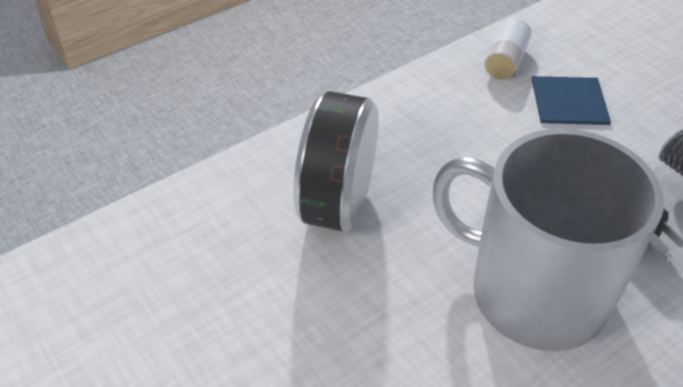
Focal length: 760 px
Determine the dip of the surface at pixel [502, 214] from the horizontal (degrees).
89
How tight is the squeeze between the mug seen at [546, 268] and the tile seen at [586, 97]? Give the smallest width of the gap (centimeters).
11.3
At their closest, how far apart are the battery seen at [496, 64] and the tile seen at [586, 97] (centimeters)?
1.3
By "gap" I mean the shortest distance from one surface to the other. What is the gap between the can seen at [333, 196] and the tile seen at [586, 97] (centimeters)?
13.8
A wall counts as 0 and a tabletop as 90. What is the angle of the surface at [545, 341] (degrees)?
3
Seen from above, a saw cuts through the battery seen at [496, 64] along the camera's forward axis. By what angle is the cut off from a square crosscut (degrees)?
67
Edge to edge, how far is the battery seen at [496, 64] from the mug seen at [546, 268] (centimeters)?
15.7
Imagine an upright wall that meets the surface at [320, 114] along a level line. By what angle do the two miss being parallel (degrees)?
83
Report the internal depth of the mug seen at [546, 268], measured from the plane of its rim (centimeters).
9.2
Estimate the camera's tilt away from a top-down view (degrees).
42
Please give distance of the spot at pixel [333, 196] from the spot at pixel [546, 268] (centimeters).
12.9
